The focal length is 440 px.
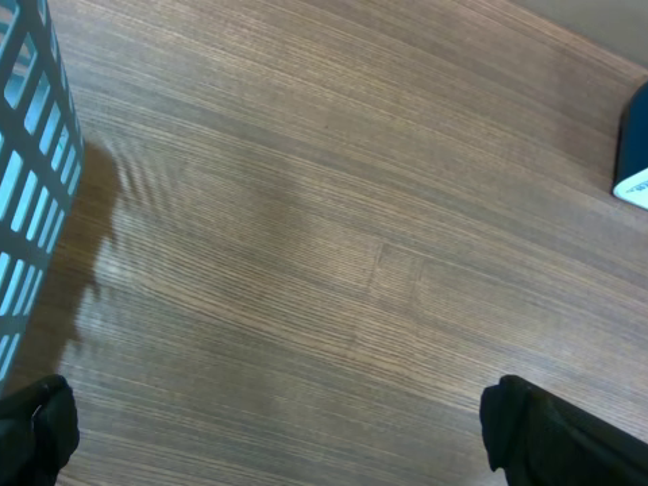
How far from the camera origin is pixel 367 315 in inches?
13.26

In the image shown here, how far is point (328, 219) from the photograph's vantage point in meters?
0.343

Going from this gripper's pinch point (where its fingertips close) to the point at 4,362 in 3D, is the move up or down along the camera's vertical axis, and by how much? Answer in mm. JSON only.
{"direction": "down", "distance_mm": 35}

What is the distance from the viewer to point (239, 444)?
292mm

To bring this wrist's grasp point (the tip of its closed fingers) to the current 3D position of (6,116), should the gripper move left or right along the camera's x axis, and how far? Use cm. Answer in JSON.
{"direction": "left", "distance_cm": 11.0}

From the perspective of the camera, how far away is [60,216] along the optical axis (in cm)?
26.6

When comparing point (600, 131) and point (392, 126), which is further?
point (600, 131)

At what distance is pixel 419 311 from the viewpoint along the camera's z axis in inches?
13.77

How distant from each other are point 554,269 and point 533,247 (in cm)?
2.6

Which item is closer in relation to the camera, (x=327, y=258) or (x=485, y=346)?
(x=327, y=258)

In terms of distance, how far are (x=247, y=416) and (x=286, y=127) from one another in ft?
0.719

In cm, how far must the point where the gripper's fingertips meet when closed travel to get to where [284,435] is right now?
23.0

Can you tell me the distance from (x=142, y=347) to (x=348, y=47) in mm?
295

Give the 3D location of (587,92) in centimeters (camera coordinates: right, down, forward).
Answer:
(25.6, -14.7, 44.8)

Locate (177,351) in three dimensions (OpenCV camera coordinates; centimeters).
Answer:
(-10.1, 7.5, 29.2)

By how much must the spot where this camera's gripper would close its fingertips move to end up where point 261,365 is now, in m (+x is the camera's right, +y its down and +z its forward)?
(-0.035, 0.052, 0.212)

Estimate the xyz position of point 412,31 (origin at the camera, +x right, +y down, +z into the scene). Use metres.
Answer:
(0.079, -0.191, 0.403)

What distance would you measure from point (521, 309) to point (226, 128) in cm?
28.2

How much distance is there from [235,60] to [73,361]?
0.838 feet

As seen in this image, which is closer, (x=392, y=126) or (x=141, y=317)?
(x=141, y=317)

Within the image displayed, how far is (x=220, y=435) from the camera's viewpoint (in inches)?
11.39

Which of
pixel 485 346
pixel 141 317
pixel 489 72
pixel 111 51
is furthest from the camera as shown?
pixel 489 72

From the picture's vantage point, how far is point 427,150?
0.382 meters

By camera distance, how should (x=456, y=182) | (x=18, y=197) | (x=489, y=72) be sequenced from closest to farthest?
(x=18, y=197) < (x=456, y=182) < (x=489, y=72)

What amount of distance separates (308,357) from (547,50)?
376mm

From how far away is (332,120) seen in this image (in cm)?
36.2

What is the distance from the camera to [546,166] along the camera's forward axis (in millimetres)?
415
